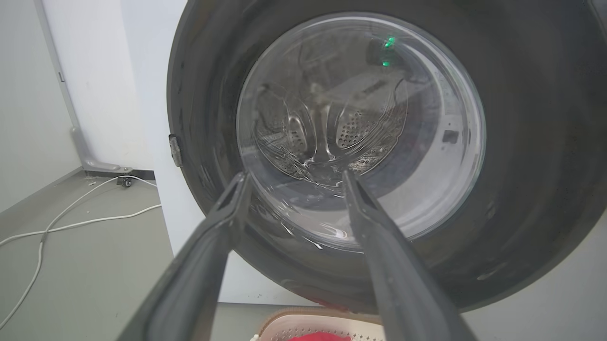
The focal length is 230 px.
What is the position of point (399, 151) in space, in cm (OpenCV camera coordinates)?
(17.9, -2.1, 42.9)

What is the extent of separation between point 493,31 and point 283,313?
535 mm

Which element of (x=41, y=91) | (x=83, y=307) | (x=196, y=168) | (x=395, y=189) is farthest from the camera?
(x=41, y=91)

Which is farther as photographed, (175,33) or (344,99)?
(344,99)

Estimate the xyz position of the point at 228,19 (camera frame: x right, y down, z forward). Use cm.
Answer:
(-8.9, -17.5, 28.0)

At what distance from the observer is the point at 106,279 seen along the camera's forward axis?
62.2 cm

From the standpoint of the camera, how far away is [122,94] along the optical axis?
893mm

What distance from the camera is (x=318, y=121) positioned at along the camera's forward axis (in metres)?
0.417

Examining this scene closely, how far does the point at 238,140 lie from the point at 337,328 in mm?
401

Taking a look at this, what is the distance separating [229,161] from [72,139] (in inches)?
41.06

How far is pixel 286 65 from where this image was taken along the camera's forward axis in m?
0.351

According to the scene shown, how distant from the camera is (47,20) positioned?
781 mm

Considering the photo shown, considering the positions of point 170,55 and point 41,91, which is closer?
point 170,55

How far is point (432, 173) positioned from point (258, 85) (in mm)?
332

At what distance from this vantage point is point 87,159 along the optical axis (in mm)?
1008

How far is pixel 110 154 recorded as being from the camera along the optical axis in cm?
101.5

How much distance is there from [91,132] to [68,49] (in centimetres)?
33.1

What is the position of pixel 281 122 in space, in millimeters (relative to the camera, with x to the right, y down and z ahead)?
(-35, -72, 414)

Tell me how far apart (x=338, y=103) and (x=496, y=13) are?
8.94 inches

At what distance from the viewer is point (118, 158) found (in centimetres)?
102.3

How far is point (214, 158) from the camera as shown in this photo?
0.367m

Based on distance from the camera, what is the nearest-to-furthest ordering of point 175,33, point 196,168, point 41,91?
point 175,33 < point 196,168 < point 41,91

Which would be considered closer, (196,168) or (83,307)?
(196,168)
